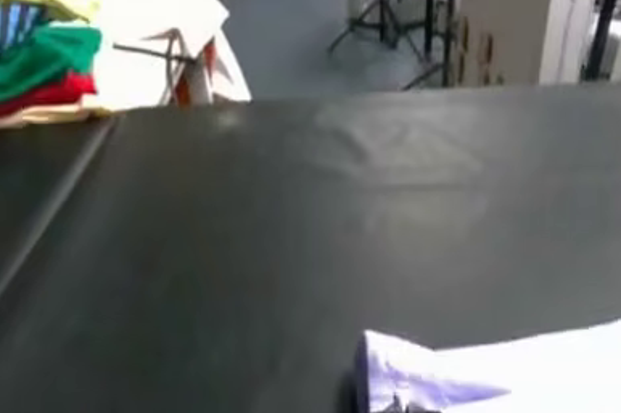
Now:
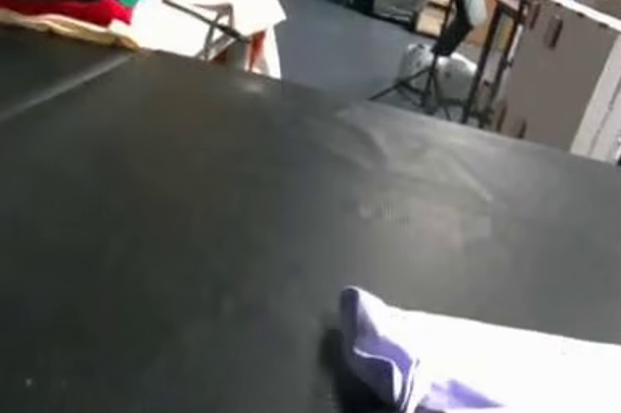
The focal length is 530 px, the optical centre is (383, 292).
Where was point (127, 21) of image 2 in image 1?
[94, 91]
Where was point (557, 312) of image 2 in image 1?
[563, 269]
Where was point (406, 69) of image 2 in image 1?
[355, 6]
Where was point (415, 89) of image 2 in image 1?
[371, 24]
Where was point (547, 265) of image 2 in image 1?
[545, 222]
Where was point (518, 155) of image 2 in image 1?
[493, 106]
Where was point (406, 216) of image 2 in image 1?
[405, 213]
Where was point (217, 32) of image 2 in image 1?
[174, 64]
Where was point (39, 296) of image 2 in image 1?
[130, 399]
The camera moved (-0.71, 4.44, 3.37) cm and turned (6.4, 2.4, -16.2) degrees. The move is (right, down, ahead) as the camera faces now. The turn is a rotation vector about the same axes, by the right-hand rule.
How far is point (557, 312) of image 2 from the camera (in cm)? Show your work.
Match in image 1: (563, 269)
Lens distortion: small
Without the rotation = (563, 269) rotated by (-6.4, -2.4, 16.2) degrees = (531, 375)
Shift in y = 375 - 312 = 63 px
Pixels from centre = 375 - 292 = 83 px
Depth = (focal length × move down - pixels from centre × move ahead) / shift = (530 × 4.44 - 83 × 3.37) / 63 = (2353.2 - 279.71) / 63 = 2073.49 / 63 = 32.9 cm
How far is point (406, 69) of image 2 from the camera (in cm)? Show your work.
Match in image 1: (355, 6)
Lens distortion: small
Without the rotation = (355, 6) rotated by (-6.4, -2.4, 16.2) degrees = (404, 78)
Shift in y = 78 - 69 = 9 px, too small to triangulate
Estimated depth ≈ 372.5 cm
